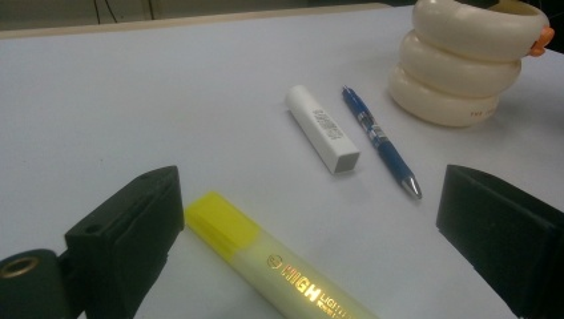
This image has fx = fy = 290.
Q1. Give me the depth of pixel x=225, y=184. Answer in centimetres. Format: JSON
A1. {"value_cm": 18.9}

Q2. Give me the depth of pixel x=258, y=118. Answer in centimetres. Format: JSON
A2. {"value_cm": 24.8}

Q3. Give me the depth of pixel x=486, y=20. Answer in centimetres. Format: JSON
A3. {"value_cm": 20.7}

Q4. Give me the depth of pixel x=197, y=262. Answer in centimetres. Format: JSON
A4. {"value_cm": 14.8}

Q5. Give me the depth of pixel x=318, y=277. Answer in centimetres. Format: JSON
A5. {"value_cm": 13.4}

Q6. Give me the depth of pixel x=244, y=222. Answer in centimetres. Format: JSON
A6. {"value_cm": 15.2}

